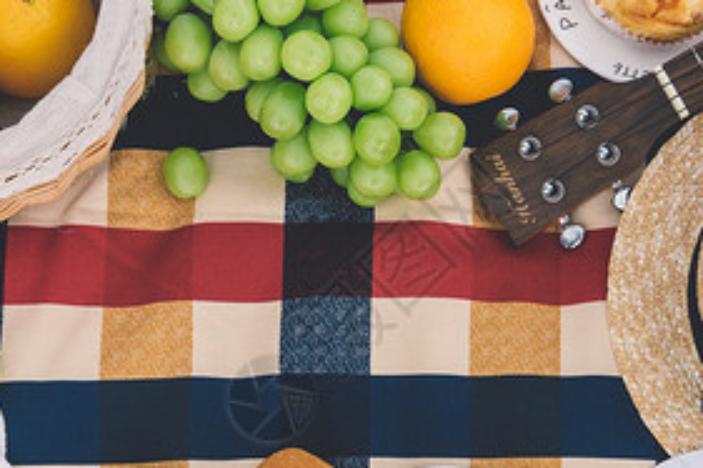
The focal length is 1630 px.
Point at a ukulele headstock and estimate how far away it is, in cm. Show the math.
Position in the image: (569, 153)
Edges: (484, 206), (664, 96)
Size in pixels = sqrt((664 - 484)**2 + (206 - 96)**2) = 211 px
Physical size ~ 12.6 cm
Distance = focal length * physical size / size in pixels = 1630 * 12.6 / 211 = 97.3 cm
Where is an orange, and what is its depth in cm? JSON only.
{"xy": [469, 31], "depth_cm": 92.6}
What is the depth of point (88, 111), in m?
0.858
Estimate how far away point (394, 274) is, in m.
0.993
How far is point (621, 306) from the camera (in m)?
0.972
